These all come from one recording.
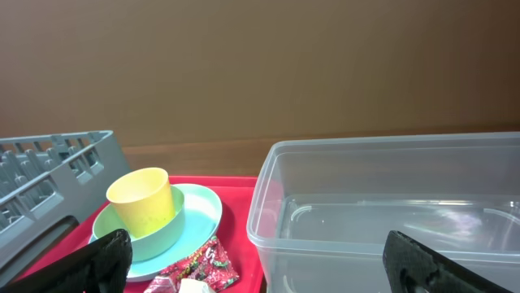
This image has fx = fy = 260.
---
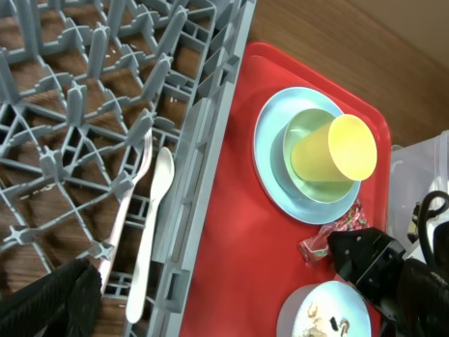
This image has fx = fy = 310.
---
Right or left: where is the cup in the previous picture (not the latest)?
Left.
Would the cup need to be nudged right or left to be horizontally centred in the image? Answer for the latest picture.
Left.
